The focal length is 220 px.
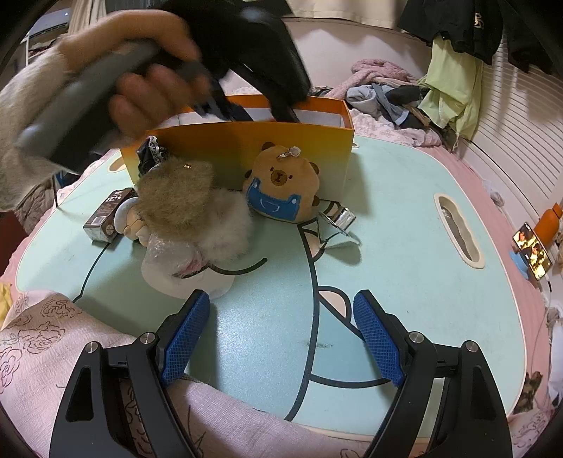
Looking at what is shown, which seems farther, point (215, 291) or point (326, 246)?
point (326, 246)

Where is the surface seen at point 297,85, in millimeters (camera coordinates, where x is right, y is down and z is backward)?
(12, -100, -117)

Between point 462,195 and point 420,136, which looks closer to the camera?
point 462,195

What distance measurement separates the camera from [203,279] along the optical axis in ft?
0.42

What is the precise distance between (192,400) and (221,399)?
0.042ft

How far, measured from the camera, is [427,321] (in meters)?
0.10

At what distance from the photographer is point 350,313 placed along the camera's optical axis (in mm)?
112

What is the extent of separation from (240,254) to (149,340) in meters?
0.08

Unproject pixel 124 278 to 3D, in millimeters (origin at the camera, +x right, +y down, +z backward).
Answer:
(-115, 31, -128)

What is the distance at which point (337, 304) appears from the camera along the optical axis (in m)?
0.12

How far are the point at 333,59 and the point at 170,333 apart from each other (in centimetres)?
144.9

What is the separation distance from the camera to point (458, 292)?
0.368 ft

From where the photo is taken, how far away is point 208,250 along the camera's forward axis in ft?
0.41

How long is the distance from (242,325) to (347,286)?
0.07 metres

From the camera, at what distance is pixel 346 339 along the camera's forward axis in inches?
4.00

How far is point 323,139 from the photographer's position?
0.449 ft

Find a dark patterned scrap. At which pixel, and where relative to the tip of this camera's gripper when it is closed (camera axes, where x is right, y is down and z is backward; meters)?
(151, 155), offset (-0.111, -0.106, -0.024)

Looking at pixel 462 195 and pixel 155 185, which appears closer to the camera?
pixel 155 185

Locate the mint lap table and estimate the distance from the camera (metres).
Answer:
[405, 218], 0.165 metres
